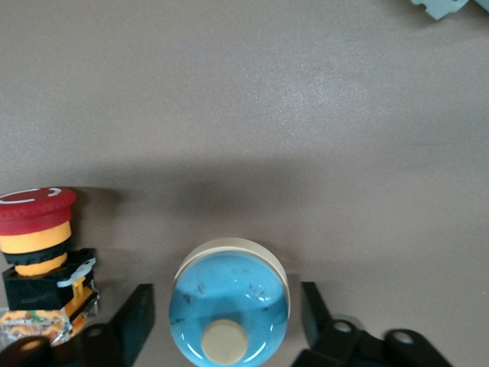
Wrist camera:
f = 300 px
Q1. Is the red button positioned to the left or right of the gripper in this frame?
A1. Left.

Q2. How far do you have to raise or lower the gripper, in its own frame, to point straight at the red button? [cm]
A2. 5.2 cm up.

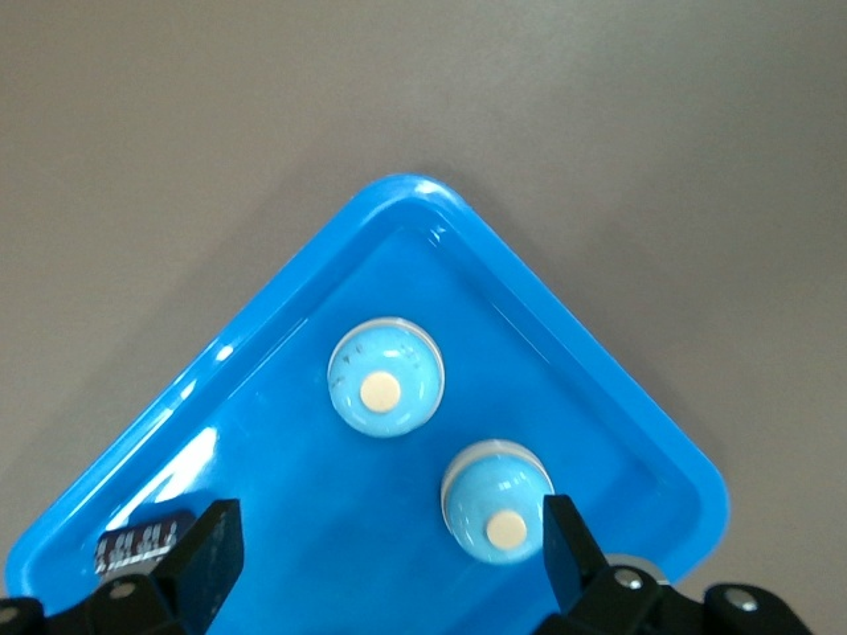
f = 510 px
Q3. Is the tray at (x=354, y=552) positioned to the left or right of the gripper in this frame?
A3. Left.

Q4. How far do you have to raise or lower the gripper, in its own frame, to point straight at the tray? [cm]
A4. 9.6 cm down.

